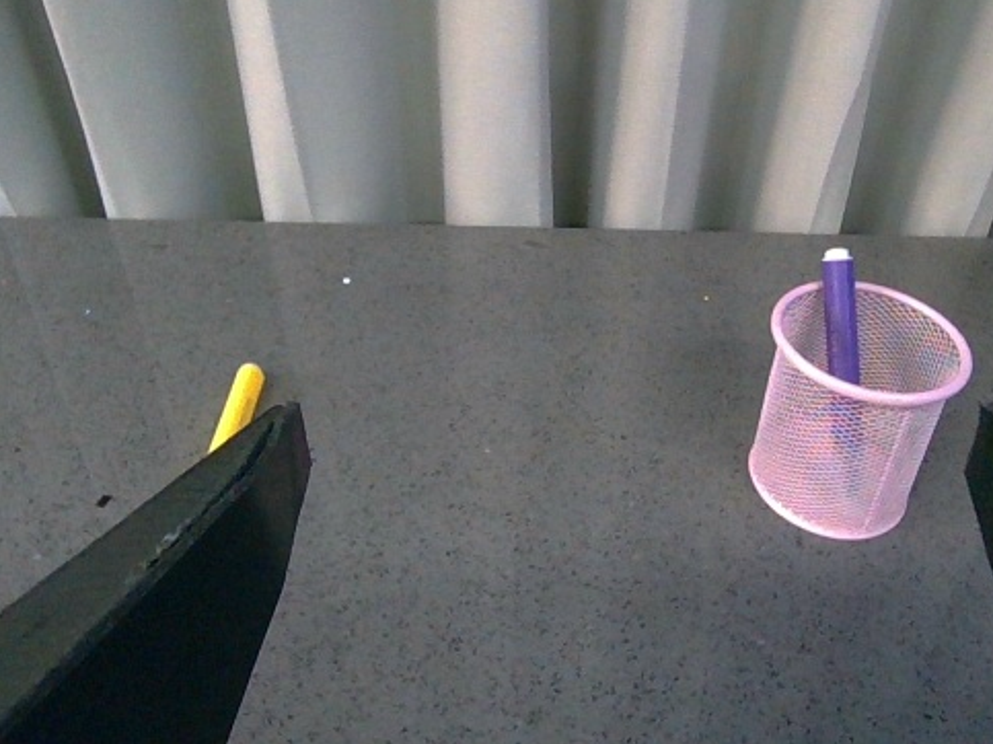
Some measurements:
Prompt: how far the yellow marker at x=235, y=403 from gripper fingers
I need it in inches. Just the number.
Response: 15.8

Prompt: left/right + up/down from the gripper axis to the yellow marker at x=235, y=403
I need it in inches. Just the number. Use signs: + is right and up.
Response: [-7.3, -8.8]

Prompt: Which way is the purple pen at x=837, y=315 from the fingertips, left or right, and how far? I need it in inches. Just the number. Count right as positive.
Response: 5.1

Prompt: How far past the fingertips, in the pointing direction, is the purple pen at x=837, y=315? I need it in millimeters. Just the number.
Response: 258

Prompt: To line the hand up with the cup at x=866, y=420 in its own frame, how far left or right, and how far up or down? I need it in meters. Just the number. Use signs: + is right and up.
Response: [0.127, -0.167]

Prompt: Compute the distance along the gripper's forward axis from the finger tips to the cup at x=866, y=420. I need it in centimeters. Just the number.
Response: 19.7

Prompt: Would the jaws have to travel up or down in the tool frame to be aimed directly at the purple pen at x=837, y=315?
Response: down

